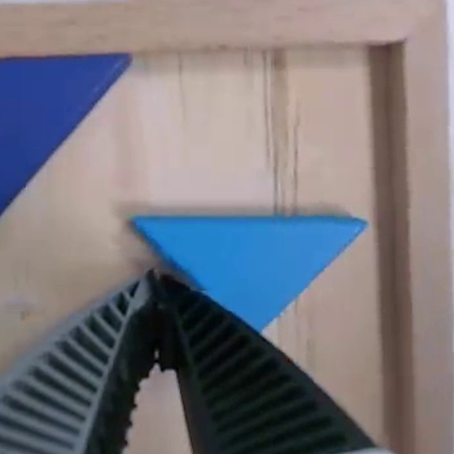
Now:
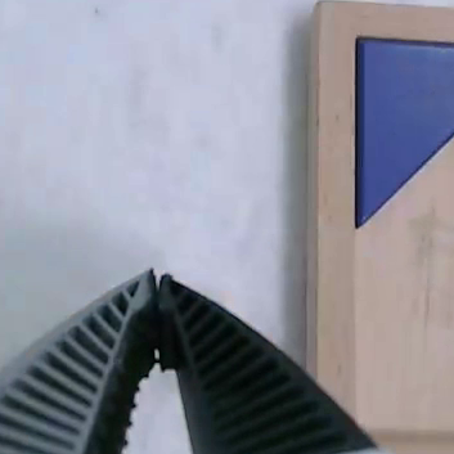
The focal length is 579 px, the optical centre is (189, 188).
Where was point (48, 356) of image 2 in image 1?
on the gripper
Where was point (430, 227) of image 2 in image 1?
[22, 296]
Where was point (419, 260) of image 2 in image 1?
[13, 339]
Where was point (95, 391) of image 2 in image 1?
on the gripper
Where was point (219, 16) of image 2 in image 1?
out of view
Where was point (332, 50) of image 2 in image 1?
out of view
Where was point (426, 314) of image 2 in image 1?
hidden
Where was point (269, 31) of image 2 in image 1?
out of view
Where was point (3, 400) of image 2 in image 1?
on the gripper
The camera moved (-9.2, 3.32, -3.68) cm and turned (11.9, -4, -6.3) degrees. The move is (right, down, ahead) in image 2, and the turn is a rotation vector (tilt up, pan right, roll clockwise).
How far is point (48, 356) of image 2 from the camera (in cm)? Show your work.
In image 1: it moves with the camera, so can't triangulate
Estimated depth ≈ 9.8 cm
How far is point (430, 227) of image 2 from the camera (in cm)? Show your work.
In image 1: (22, 296)
Lens distortion: small
With the camera's turn undone = (22, 296) rotated by (-11.9, 4, 6.3) degrees = (39, 406)
Shift in x = 39 − 430 = -391 px
Pixels from centre = 39 − 189 = -150 px
Depth = (focal length × move right − pixels from centre × move ahead) ÷ shift = (579 × (-9.2) − (-150) × (-3.68)) ÷ (-391) = (-5326.8 − 552) ÷ (-391) = -5878.8 ÷ (-391) = 15.0 cm
